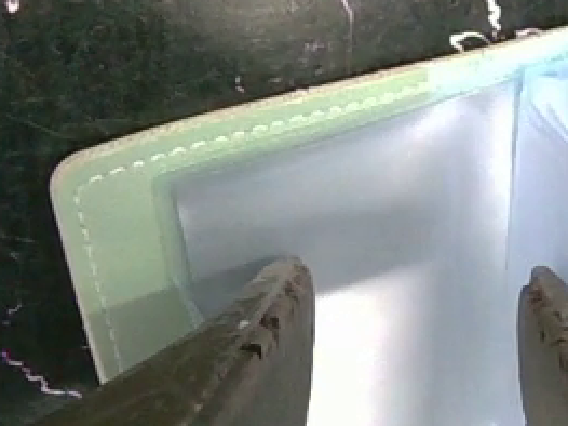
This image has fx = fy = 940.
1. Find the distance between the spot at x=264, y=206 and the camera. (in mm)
Approx. 148 millimeters.
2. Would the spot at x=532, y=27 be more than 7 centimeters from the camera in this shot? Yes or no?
Yes.
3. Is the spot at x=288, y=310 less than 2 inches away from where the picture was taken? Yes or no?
No.
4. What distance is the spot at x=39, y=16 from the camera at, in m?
Approx. 0.12 meters.
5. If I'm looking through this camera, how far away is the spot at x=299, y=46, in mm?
Approx. 137 millimeters.
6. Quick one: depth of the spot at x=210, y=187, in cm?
Approx. 14 centimeters.
